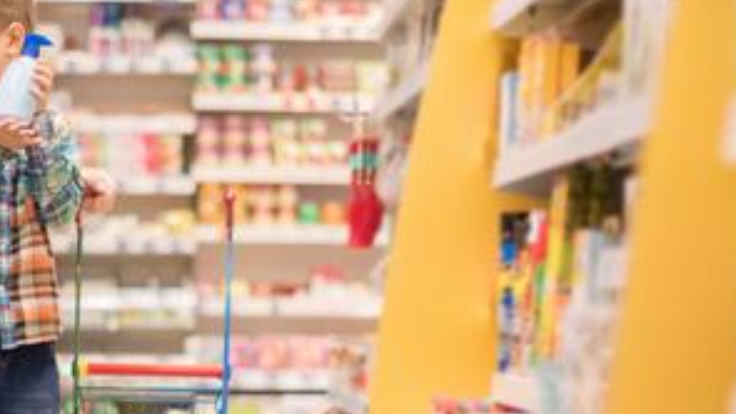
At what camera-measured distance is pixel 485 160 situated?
10.9 feet

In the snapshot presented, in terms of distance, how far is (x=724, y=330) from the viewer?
1.54 meters

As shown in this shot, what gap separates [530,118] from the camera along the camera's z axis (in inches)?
113

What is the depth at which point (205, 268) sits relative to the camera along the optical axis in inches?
325

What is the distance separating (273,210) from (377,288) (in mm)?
3080

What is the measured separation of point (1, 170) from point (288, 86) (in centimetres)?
474

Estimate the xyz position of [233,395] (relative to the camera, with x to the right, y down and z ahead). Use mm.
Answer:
(-640, 897, 7895)

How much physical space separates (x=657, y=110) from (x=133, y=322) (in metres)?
6.29

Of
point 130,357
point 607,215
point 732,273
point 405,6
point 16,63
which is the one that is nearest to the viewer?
point 732,273

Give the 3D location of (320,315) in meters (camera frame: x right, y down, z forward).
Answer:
(-0.23, 0.52, 7.99)

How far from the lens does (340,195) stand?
8.40 m

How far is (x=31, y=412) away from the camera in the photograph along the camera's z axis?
3463mm

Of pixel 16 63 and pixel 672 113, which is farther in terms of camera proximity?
pixel 16 63

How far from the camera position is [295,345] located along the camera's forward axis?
7.90 metres

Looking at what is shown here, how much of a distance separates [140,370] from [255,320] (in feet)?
15.1

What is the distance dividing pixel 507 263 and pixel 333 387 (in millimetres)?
1891

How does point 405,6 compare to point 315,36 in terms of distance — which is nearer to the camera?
point 405,6

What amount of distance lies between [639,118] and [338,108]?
5.92m

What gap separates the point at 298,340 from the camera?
312 inches

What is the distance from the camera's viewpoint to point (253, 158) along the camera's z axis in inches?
317

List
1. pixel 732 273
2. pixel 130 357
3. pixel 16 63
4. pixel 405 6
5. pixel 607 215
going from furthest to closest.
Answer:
pixel 130 357 → pixel 405 6 → pixel 16 63 → pixel 607 215 → pixel 732 273

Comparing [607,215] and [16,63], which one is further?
[16,63]

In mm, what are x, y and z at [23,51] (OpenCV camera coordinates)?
(-660, -300, 3166)
